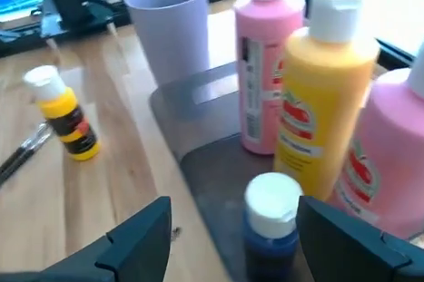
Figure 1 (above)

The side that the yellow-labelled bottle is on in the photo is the left.
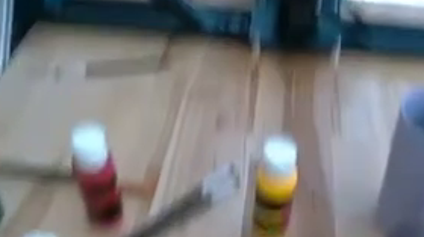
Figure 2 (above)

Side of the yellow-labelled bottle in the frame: right.
